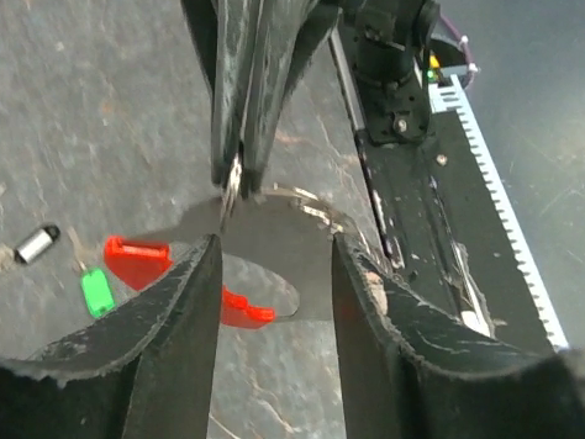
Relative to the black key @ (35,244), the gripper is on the right.
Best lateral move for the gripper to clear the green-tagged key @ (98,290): right.
